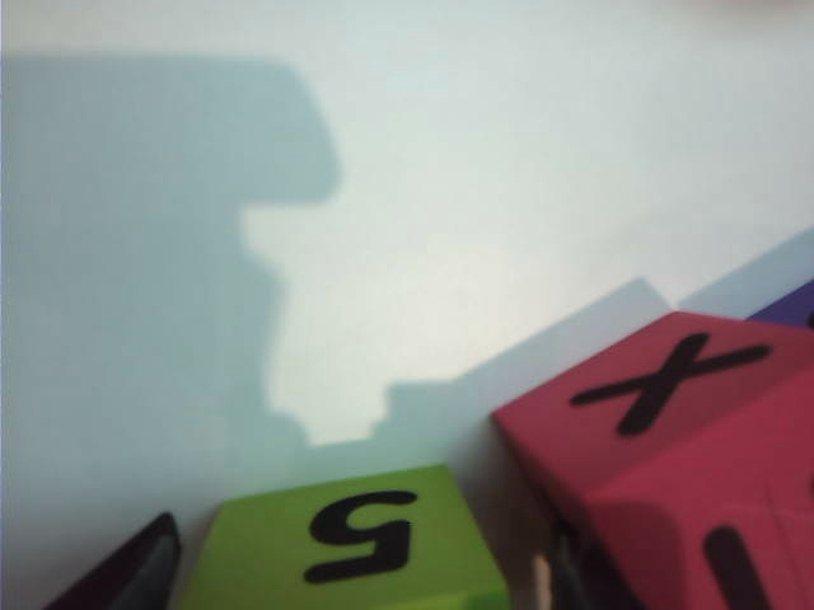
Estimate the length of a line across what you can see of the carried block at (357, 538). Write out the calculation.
True size ≈ 5.1 cm
Edge pixels: (209, 538), (480, 538)
Apparent size = 480 - 209 = 271 px
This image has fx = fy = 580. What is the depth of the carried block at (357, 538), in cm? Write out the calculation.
Depth = focal length × true size / apparent size = 580 × 5.1 / 271 = 10.9 cm
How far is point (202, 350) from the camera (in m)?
0.125
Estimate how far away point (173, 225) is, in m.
0.122
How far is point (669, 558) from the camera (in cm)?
8.5
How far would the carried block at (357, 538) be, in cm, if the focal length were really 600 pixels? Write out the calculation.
Depth = focal length × true size / apparent size = 600 × 5.1 / 271 = 11.3 cm
